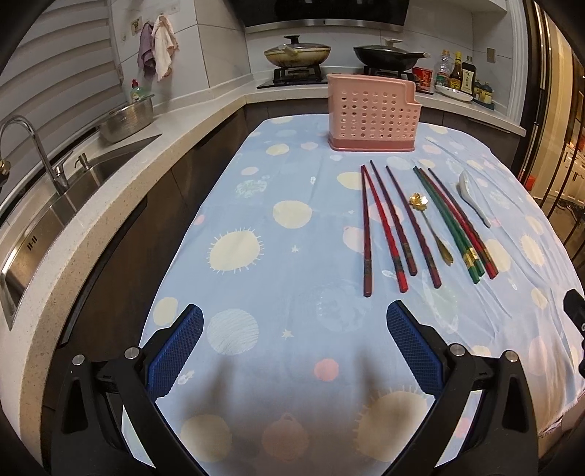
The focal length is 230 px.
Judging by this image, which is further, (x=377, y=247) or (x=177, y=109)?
(x=177, y=109)

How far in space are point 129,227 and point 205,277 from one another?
0.197 metres

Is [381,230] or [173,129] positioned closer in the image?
[381,230]

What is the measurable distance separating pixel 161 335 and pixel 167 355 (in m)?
0.011

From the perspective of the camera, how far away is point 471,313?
6.41 inches

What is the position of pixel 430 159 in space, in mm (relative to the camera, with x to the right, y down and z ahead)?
(276, -157, 372)

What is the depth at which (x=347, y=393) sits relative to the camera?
0.452 ft

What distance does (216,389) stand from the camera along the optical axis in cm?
14.5

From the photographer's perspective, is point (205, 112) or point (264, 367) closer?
point (264, 367)

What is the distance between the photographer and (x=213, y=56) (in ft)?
2.196

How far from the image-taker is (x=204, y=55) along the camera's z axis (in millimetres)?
608

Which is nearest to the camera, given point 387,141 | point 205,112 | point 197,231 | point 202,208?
point 197,231

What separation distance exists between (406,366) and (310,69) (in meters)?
1.164

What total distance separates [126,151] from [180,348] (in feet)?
2.174

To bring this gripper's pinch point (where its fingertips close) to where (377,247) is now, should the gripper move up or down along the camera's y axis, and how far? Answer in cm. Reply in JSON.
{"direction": "up", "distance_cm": 2.4}

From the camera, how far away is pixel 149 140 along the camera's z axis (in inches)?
18.22

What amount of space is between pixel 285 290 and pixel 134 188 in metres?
0.302

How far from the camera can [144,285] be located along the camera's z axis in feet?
1.126

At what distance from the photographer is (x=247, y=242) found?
0.256 metres

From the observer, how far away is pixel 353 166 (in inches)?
14.03

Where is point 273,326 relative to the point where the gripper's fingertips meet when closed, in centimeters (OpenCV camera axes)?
(-1.7, 4.2, 5.3)

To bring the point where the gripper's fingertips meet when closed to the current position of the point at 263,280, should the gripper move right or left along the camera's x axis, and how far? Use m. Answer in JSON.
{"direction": "left", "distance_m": 0.029}

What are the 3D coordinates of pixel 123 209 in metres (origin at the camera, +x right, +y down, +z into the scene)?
(-0.268, -0.044, 0.279)

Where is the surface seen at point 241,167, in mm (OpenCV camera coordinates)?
(-92, -125, 382)

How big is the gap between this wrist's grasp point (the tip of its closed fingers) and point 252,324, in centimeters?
7.9

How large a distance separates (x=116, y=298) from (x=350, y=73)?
1438mm

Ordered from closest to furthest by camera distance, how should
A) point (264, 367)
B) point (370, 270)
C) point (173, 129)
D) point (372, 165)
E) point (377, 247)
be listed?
point (264, 367) → point (370, 270) → point (377, 247) → point (372, 165) → point (173, 129)
